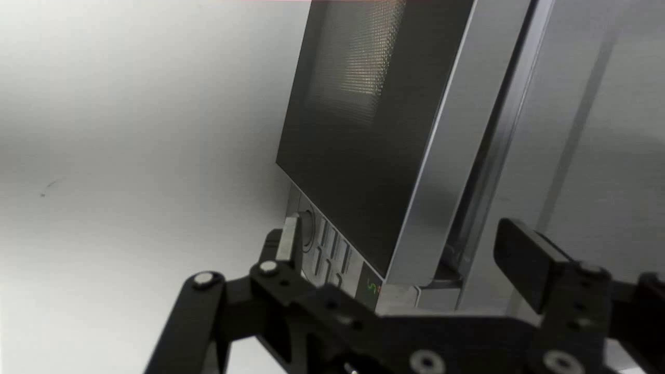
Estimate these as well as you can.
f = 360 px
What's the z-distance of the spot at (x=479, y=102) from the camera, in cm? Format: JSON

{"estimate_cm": 15.6}

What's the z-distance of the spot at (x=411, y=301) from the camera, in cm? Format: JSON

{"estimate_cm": 17.8}

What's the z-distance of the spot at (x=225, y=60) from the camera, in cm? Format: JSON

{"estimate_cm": 34.5}

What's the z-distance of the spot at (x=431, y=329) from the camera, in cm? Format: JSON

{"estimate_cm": 8.3}

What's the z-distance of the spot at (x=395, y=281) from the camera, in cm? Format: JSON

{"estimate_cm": 16.9}

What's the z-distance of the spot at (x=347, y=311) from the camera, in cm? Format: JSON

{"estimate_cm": 8.7}

